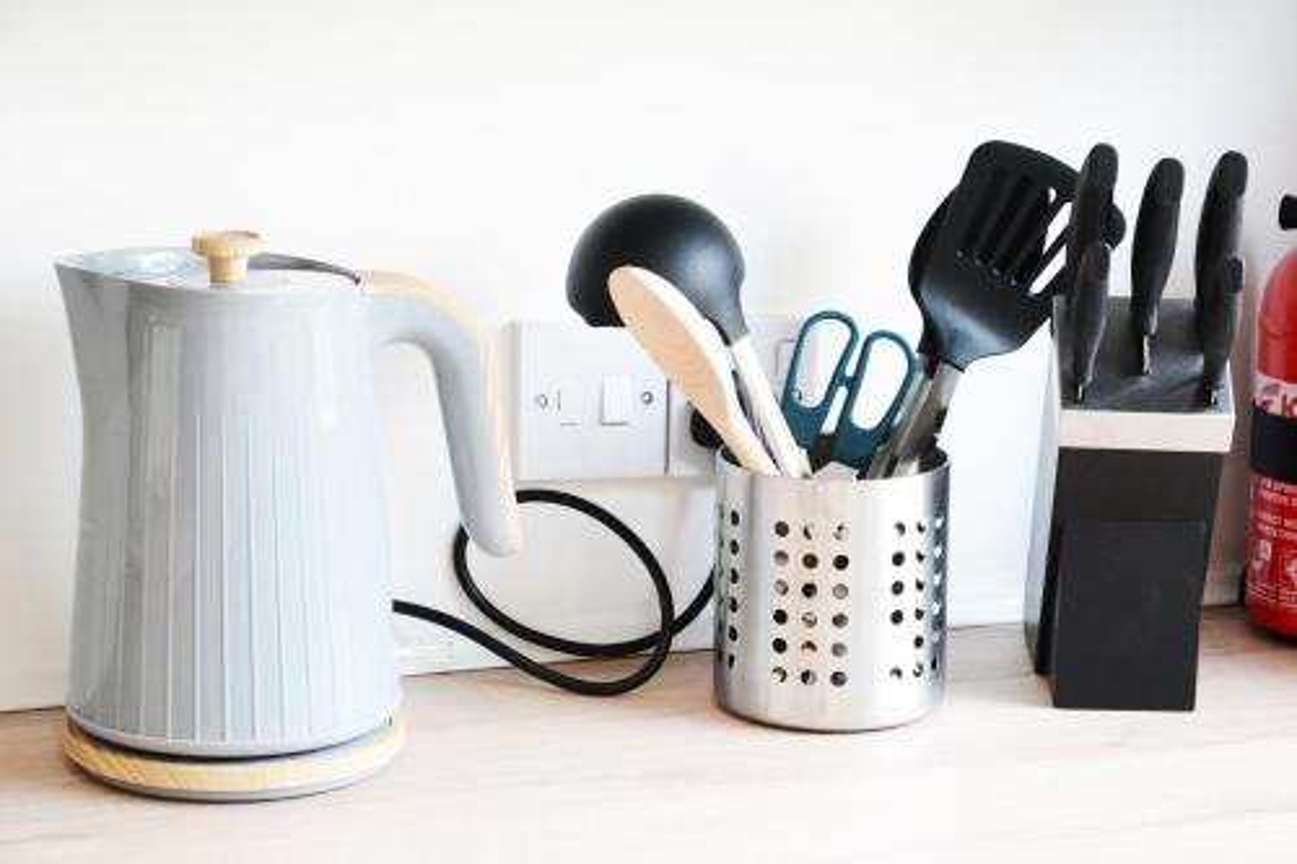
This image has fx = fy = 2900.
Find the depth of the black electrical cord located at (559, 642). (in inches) about 61.8 in
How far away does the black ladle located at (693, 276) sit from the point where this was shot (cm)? about 146.2 cm
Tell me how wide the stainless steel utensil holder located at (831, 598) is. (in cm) about 11.6 cm
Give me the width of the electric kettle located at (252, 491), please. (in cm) about 20.3 cm
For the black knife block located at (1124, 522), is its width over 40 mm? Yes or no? yes
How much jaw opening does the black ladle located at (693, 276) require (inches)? about 3.2 in
